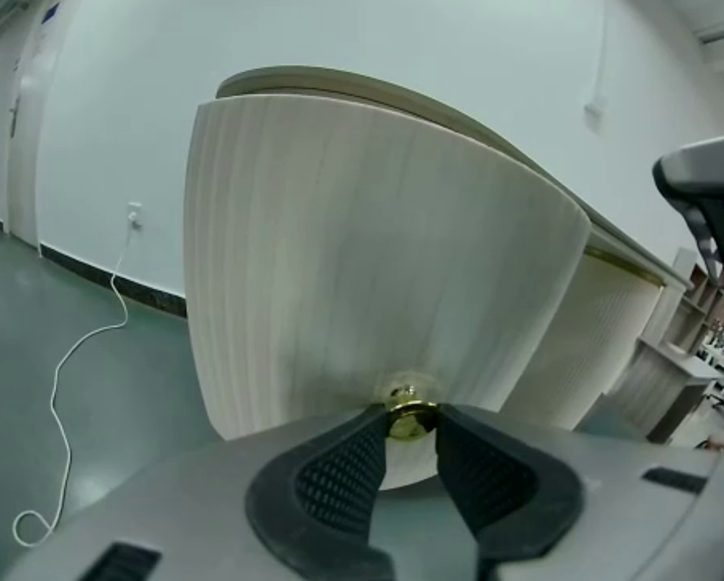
> is the spot at pixel (456, 72) further away than 30 centimeters from cam
(Y/N)
Y
> is the spot at pixel (334, 146) further away than 6 centimeters from cam
(Y/N)
Y
> is the spot at pixel (498, 90) further away than 50 centimeters from cam
(Y/N)
Y
> is the spot at pixel (393, 64) further away than 110 centimeters from cam
(Y/N)
N
> is the spot at pixel (609, 155) further away than 40 centimeters from cam
(Y/N)
Y
> is the spot at pixel (448, 67) further away than 40 centimeters from cam
(Y/N)
Y
> Please tell me the depth of the spot at pixel (311, 117) as seen from the camera. No need to be exact.
9 centimeters
